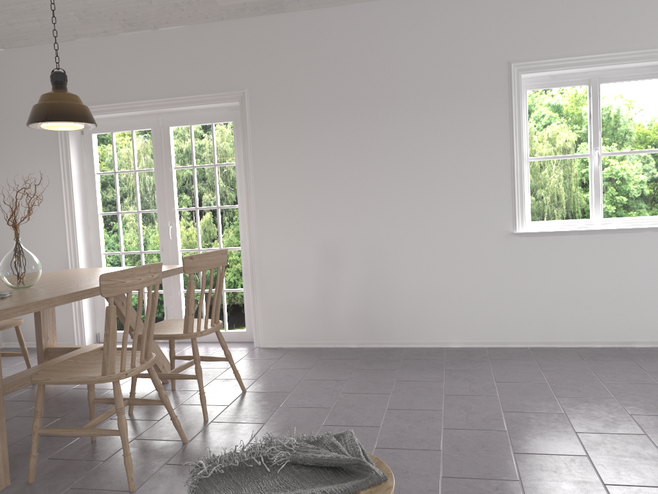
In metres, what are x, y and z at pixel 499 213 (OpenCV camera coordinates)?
(1.26, -0.24, 4.21)

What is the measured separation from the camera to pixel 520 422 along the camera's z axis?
2.81 metres

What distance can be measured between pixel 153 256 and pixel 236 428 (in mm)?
2532

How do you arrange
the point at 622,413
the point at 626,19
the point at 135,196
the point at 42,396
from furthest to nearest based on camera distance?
the point at 135,196
the point at 626,19
the point at 622,413
the point at 42,396

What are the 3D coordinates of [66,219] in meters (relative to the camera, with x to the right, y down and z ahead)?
(-2.29, -0.24, 4.97)

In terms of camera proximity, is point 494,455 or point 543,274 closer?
point 494,455

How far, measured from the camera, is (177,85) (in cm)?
466

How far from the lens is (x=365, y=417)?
299 cm

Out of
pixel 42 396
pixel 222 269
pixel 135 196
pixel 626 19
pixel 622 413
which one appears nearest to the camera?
pixel 42 396

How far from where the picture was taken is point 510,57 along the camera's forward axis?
4.12m

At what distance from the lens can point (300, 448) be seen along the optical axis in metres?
1.44

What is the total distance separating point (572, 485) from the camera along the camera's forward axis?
2.17m

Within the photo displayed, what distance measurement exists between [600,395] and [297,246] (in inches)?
94.4

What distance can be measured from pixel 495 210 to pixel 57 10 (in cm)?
380

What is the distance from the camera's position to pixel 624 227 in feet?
13.3

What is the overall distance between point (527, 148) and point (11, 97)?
437cm

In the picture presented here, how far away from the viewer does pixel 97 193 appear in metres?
5.10

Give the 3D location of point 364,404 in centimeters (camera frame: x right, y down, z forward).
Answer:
(20, 88, 320)

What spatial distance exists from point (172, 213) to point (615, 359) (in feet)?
11.9

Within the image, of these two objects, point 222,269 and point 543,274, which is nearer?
point 222,269

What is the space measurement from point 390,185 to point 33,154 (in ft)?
10.3

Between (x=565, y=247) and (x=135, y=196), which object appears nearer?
(x=565, y=247)

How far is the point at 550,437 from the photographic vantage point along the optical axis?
263 cm
